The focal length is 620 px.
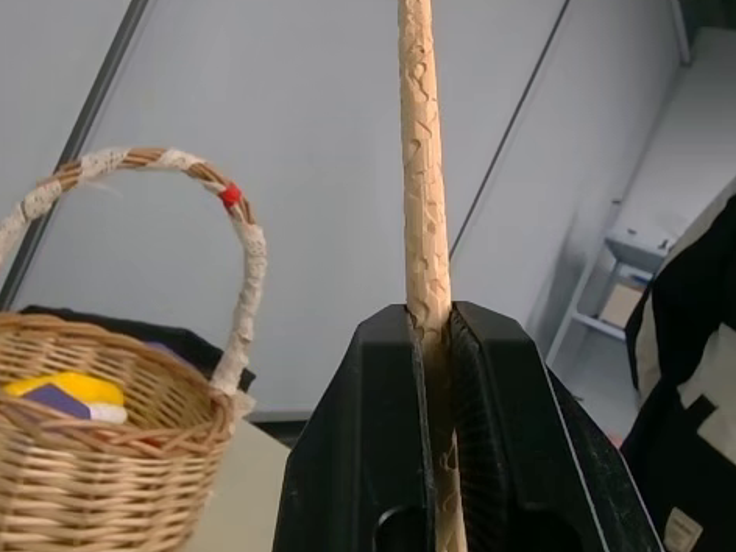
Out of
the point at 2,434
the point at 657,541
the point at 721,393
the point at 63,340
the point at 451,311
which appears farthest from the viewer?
the point at 721,393

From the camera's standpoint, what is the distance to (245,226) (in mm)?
422

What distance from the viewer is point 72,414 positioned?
0.387 m

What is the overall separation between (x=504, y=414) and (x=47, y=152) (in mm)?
918

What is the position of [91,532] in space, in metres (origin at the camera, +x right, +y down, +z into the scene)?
(-0.148, 0.137, 0.327)

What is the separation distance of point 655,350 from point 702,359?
2.28 inches

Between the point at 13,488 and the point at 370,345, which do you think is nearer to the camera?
the point at 370,345

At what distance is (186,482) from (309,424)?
1.083ft

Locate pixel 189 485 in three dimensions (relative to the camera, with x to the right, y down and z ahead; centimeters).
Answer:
(-10.7, 12.6, 37.0)

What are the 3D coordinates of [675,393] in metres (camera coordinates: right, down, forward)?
(0.392, 0.150, 0.778)

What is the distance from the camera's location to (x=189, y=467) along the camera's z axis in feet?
1.196

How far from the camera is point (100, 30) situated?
83.9cm

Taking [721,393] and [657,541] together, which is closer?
[657,541]

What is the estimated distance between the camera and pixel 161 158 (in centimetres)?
36.8

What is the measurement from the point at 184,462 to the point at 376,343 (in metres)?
0.322

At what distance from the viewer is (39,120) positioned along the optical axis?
0.823 meters

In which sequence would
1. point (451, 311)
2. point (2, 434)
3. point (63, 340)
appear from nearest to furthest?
point (451, 311) < point (2, 434) < point (63, 340)

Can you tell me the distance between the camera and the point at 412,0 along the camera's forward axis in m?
0.108

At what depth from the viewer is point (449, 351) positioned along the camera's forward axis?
8.8 centimetres

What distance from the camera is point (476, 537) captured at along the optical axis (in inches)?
2.69

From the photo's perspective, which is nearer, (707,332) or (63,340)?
(63,340)

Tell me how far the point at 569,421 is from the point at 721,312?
81.6 centimetres

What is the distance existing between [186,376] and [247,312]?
78 mm
